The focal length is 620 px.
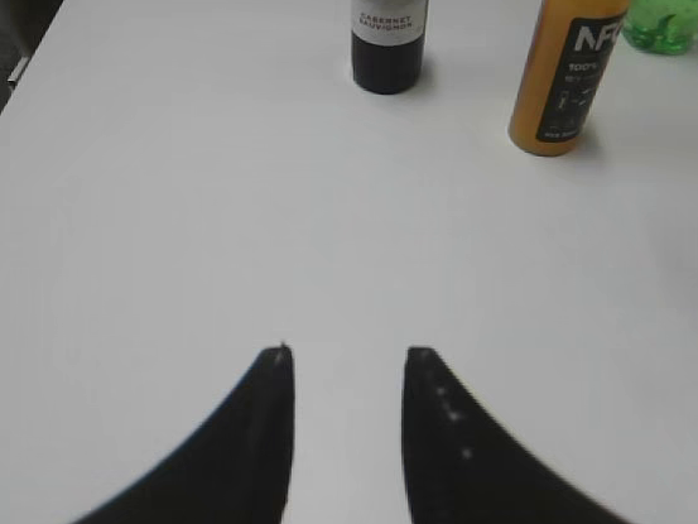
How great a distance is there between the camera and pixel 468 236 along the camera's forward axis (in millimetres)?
380

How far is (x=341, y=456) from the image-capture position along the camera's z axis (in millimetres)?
303

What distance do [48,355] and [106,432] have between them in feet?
0.201

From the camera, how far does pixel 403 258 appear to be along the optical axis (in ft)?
1.222

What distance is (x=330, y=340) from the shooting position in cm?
34.1

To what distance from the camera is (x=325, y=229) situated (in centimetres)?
38.8

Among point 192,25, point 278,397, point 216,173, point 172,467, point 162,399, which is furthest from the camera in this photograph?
point 192,25

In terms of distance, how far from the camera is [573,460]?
0.299 meters

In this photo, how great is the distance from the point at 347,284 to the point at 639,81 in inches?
11.16

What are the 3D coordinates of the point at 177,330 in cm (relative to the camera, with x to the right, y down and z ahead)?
(-9.6, 3.8, 34.8)

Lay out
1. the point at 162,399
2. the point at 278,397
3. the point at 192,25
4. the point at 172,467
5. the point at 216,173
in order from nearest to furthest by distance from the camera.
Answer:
the point at 172,467, the point at 278,397, the point at 162,399, the point at 216,173, the point at 192,25

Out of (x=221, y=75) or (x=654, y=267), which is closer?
(x=654, y=267)

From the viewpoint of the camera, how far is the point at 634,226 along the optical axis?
0.381 m

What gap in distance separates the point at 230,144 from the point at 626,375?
0.955ft

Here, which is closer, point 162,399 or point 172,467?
point 172,467

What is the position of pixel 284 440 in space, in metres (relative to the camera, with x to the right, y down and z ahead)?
(-0.011, 0.030, 0.105)

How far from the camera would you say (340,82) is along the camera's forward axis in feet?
1.568

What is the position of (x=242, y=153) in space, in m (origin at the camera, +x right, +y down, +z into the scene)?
(-0.075, -0.077, 0.434)

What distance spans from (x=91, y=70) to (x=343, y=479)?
0.391 meters

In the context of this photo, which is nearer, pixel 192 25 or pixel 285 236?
pixel 285 236

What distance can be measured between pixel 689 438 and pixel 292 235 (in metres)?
0.236

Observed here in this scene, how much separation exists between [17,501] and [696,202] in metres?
0.410

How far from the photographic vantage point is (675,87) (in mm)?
459
